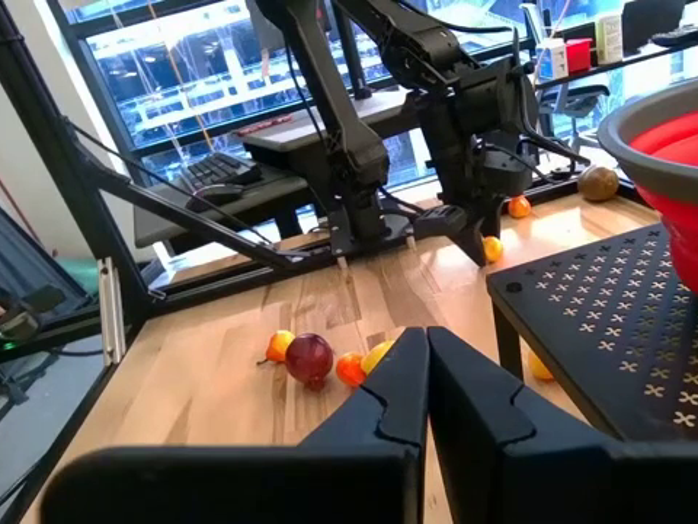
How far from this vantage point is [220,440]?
433 mm

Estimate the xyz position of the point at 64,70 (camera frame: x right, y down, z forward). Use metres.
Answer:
(-1.779, -1.202, 3.086)

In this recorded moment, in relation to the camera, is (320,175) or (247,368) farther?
(320,175)

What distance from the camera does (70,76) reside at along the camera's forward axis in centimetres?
310.8

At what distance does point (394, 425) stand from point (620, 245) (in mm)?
263

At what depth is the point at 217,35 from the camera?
11.055ft

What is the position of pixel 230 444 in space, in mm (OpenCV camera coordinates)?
(-104, 162, 425)

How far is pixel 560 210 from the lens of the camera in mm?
670

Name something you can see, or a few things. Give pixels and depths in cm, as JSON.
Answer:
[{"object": "small orange fruit", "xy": [490, 249], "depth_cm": 58.2}, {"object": "black perforated stand", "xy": [611, 328], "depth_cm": 21.0}]

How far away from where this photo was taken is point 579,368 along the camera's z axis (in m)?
0.193

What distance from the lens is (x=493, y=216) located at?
0.589m

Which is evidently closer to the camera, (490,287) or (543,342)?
(543,342)

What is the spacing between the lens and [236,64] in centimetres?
343.1

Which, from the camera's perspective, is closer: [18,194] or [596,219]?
[596,219]

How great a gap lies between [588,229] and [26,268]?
2846 millimetres

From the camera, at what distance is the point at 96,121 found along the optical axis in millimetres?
3244

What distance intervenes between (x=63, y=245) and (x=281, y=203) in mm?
3026

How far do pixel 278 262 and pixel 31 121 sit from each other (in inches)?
14.02
